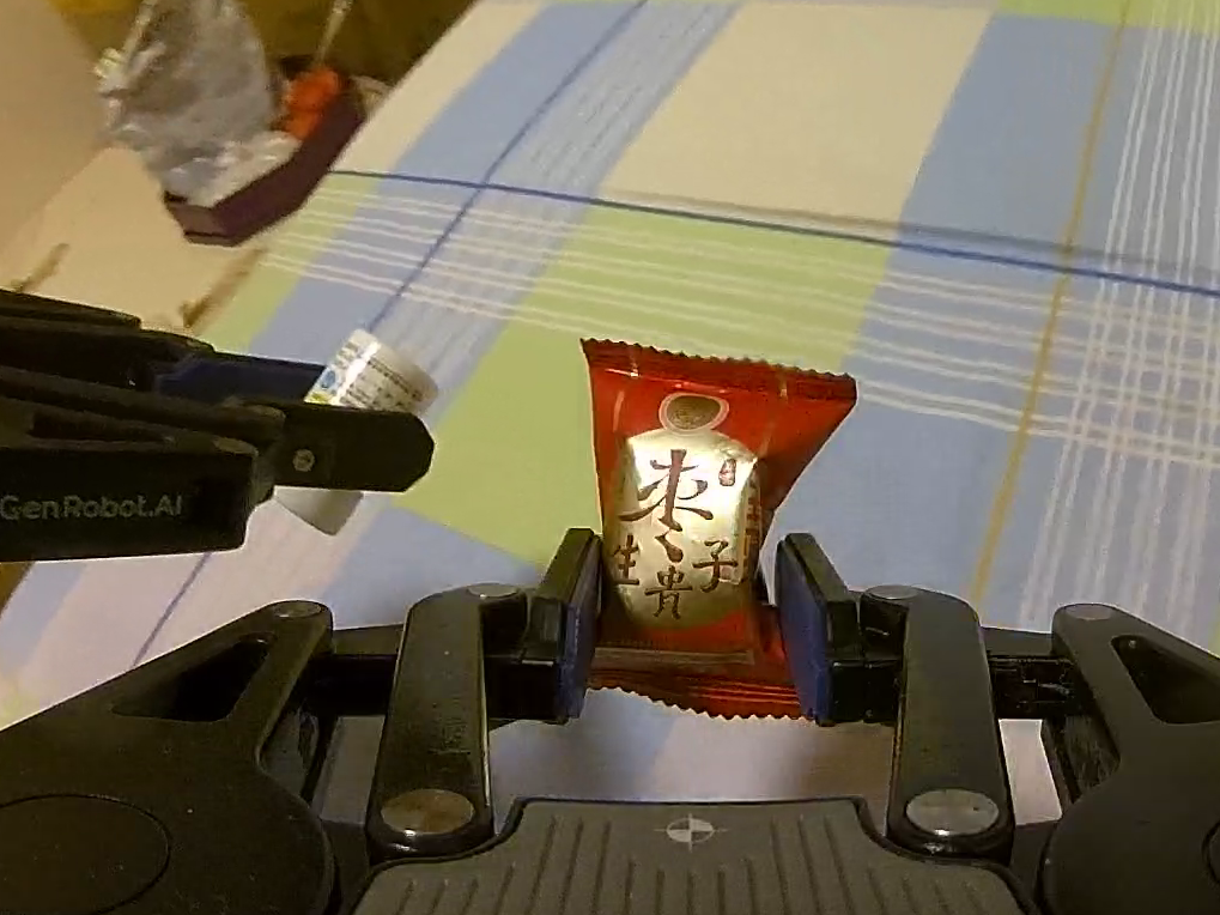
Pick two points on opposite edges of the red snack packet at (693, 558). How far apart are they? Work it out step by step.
Actual size ≈ 5.5 cm
Endpoints: (674, 703), (720, 359)
Size in pixels = sqrt((720 - 674)^2 + (703 - 359)^2) = 347 px
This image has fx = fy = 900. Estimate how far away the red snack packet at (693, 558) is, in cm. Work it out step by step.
Depth = focal length * actual size / size in pixels = 900 * 5.5 / 347 = 14.3 cm
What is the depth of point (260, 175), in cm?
97.0
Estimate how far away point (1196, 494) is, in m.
0.242
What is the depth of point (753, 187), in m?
0.387
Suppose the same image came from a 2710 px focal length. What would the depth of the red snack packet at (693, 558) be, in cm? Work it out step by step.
Depth = focal length * actual size / size in pixels = 2710 * 5.5 / 347 = 43.0 cm
